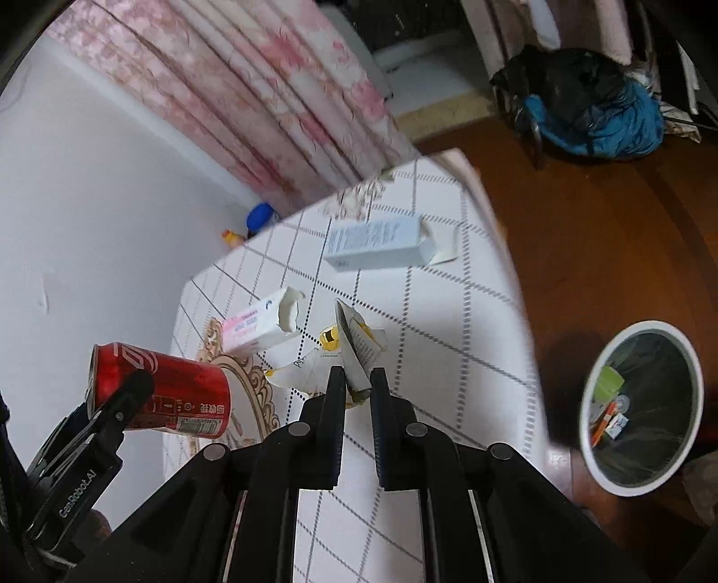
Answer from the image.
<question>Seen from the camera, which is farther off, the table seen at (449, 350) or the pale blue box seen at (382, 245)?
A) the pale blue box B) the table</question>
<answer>A</answer>
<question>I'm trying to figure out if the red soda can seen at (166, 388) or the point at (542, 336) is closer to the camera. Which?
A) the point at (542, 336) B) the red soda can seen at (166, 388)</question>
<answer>B</answer>
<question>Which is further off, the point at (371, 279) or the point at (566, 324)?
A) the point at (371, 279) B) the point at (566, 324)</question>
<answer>B</answer>
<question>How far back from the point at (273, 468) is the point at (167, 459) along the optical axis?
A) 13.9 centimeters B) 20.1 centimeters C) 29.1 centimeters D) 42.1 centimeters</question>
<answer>C</answer>
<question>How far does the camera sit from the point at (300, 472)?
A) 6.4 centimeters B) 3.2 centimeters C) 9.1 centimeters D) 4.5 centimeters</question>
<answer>A</answer>
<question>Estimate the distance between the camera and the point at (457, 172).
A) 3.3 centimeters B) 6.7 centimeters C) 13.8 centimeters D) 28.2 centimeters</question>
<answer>D</answer>
